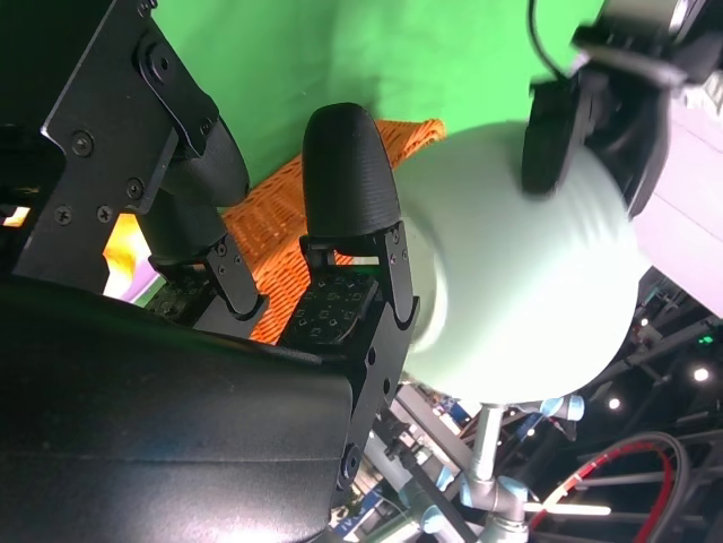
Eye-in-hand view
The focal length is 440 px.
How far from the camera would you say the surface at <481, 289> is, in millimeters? 252
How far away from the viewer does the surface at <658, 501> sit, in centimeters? 368.3
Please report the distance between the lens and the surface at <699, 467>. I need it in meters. 3.582
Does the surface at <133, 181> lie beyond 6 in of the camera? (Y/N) N.
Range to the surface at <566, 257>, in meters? 0.247
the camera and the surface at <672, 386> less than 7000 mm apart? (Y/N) Y.
